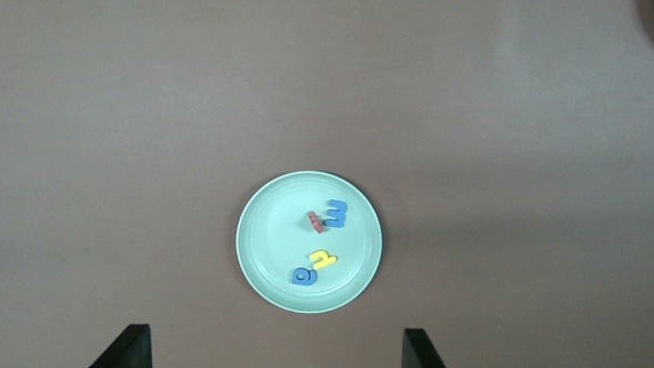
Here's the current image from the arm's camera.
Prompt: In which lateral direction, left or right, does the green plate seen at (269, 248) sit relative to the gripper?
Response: left

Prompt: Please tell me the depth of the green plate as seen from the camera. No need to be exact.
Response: 611mm

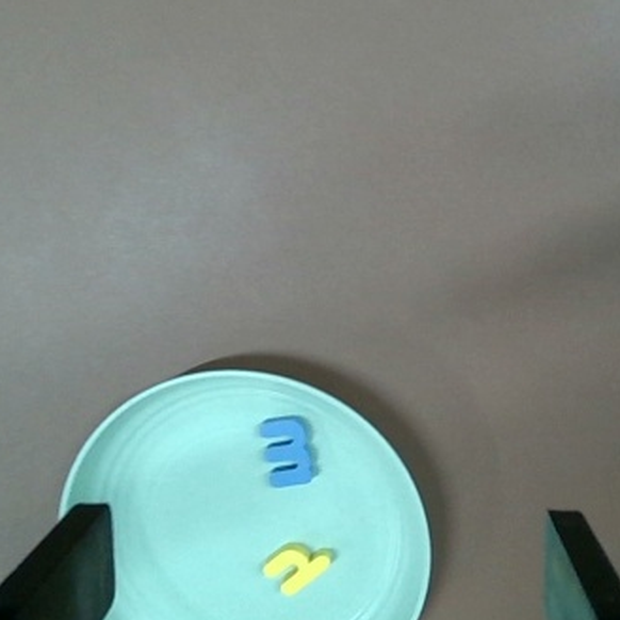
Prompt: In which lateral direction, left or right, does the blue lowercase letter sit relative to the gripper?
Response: left

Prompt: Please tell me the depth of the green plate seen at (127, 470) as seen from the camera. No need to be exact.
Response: 404mm

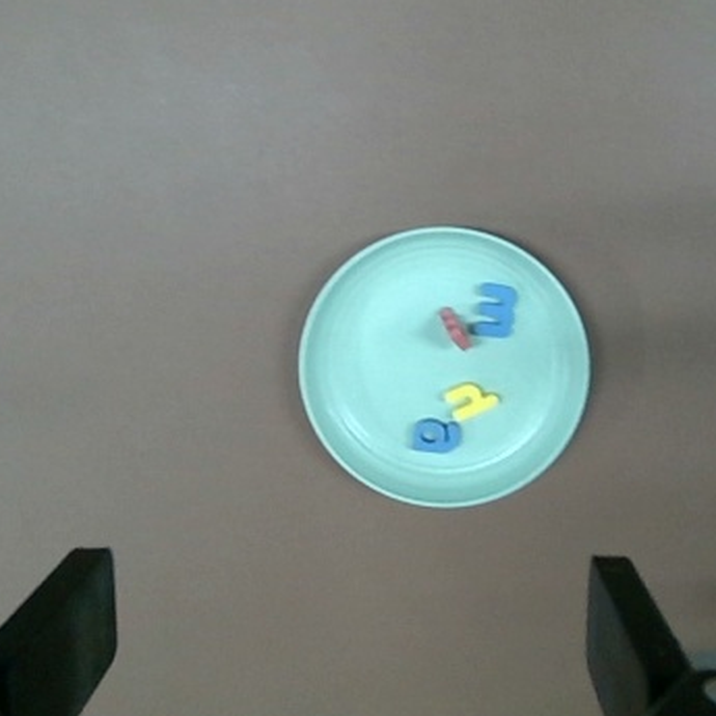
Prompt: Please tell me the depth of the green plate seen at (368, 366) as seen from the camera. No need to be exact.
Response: 583mm

